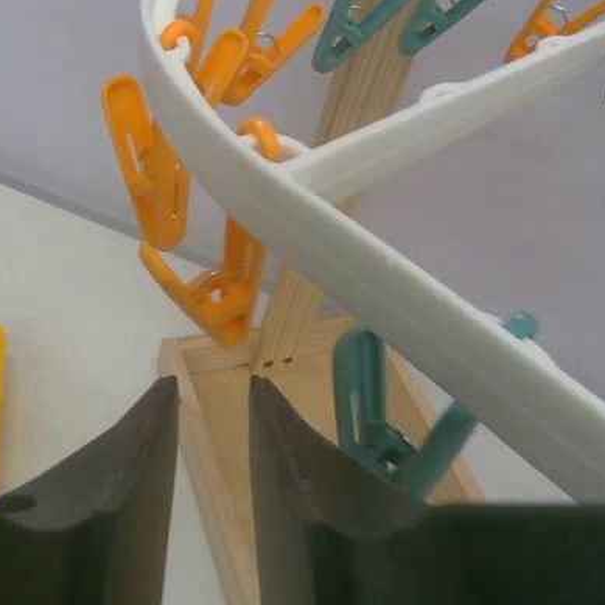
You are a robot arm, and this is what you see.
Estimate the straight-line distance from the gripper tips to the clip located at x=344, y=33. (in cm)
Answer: 23.5
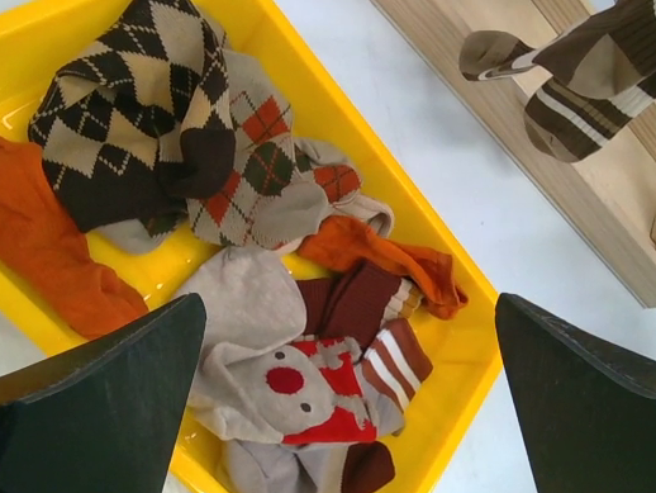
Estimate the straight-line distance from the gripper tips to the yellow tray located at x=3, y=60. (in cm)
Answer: 24.0
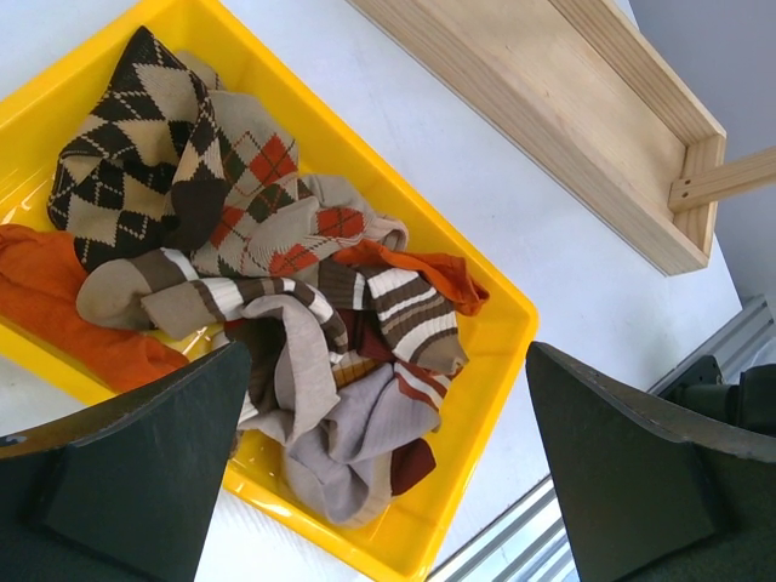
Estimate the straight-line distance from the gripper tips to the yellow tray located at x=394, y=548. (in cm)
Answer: 25.5
